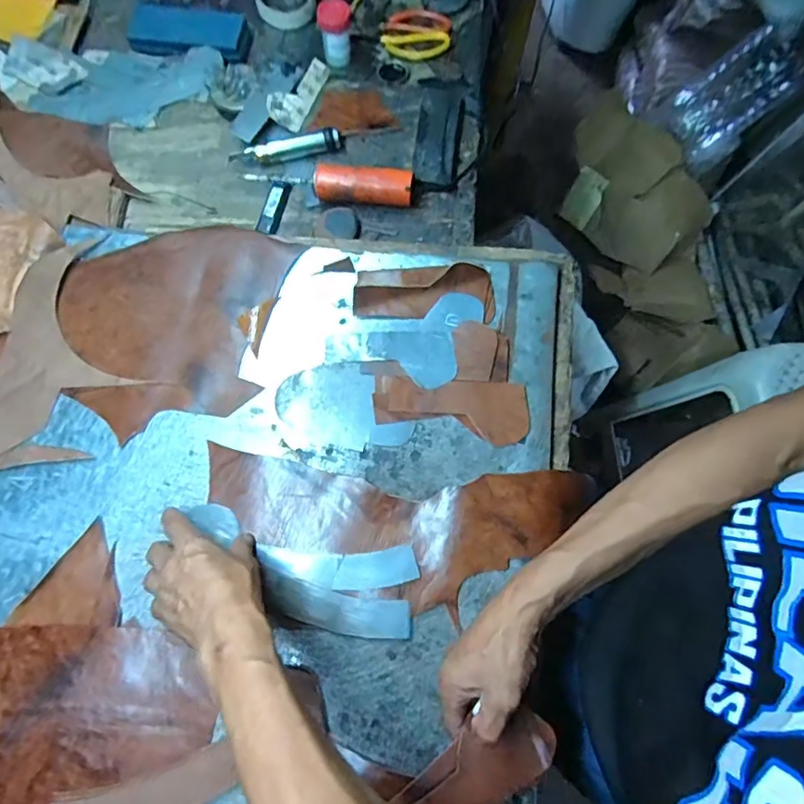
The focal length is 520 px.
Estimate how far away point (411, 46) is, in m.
0.736
